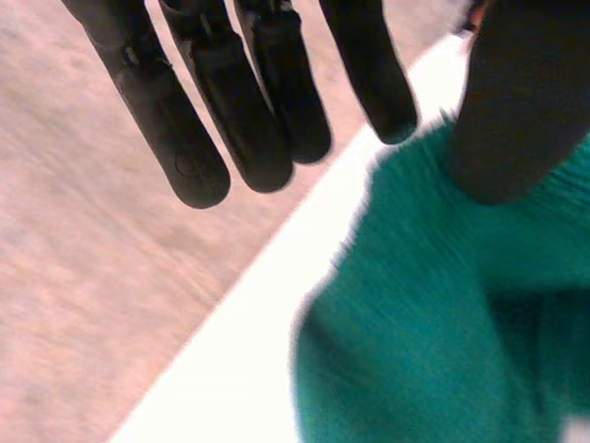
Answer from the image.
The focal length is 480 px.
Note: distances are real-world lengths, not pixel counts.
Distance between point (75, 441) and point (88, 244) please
Roughly 23 cm in a straight line.
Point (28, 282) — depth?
Somewhere near 58 cm.
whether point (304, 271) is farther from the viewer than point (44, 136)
nope
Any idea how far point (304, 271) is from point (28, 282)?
Roughly 32 cm in a straight line.
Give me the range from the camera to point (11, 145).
Somewhere near 59 cm.
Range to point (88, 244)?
61 cm, roughly.
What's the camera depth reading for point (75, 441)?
Looks like 58 cm.
